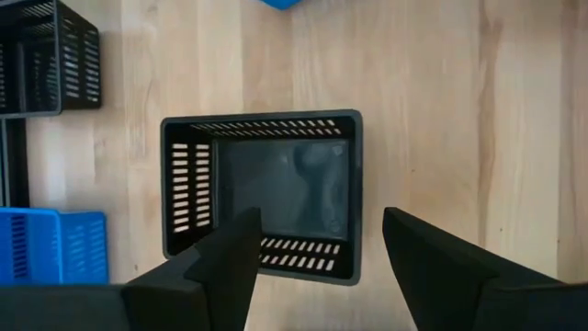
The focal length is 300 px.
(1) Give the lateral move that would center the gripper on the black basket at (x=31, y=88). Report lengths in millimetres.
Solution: 320 left
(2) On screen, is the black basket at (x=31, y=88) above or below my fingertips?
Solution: above
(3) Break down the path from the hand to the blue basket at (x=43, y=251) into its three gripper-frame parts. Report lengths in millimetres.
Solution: 315 left, 159 down and 201 forward
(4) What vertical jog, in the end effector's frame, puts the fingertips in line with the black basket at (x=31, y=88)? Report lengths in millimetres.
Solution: 26 up
